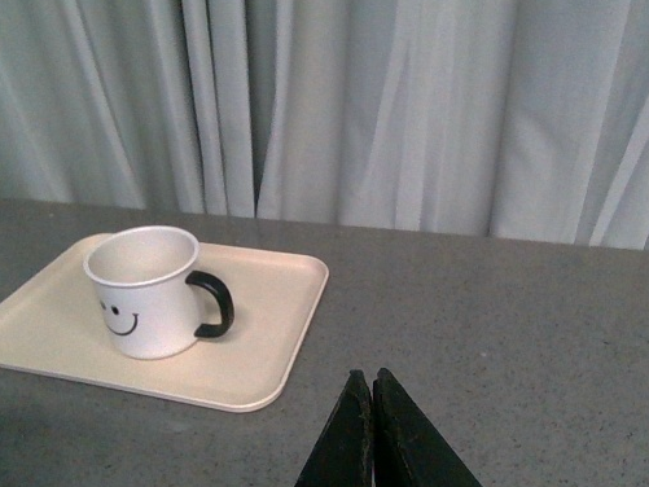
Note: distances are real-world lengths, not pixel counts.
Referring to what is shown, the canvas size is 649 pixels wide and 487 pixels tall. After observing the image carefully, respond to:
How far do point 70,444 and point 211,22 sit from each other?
436 millimetres

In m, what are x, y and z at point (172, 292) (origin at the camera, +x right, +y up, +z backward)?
(-0.121, -0.039, -0.411)

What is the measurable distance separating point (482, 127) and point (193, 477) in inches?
18.11

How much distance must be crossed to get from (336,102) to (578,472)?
0.43 m

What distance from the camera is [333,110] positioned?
59.8cm

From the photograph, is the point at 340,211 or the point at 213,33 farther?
the point at 340,211

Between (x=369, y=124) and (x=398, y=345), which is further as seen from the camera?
(x=369, y=124)

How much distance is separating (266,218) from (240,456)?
0.38 m

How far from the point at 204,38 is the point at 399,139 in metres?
0.24

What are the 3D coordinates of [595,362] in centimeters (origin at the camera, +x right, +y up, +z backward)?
(23.4, -10.2, -43.6)

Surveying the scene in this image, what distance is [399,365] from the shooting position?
43.7 cm

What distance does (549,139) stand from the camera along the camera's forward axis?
533mm

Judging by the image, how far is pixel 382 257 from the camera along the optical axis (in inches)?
23.53

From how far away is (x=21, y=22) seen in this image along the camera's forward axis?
24.99 inches

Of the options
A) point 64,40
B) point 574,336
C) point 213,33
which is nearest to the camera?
point 574,336

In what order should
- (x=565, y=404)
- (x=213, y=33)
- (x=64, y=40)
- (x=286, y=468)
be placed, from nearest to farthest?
(x=286, y=468), (x=565, y=404), (x=213, y=33), (x=64, y=40)

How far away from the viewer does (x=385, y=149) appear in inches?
22.94

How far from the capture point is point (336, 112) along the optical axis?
597 millimetres

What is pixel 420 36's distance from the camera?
1.665 ft

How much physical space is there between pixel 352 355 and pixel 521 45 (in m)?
0.34

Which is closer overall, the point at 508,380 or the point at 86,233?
the point at 508,380

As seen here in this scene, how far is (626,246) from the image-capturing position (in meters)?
0.59

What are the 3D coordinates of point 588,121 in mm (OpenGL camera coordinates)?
(260, 120, -508)
